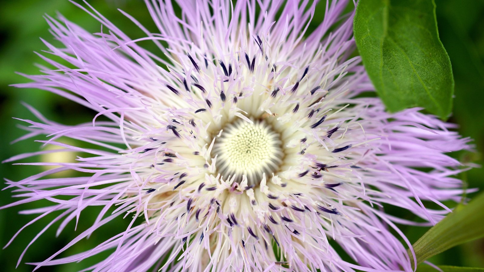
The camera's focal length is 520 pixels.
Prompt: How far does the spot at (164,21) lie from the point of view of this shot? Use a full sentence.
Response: The depth of the spot at (164,21) is 10.6 cm.

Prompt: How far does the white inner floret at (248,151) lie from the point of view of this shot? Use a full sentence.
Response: The depth of the white inner floret at (248,151) is 10.4 cm.

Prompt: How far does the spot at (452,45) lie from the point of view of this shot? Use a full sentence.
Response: The depth of the spot at (452,45) is 12.4 cm.

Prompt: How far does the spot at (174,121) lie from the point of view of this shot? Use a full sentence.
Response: The depth of the spot at (174,121) is 10.0 cm.

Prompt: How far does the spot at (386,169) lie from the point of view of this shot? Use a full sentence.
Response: The depth of the spot at (386,169) is 10.5 cm.

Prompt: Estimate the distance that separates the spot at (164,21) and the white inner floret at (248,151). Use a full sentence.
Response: Going straight from the spot at (164,21) to the white inner floret at (248,151) covers 3.2 cm.

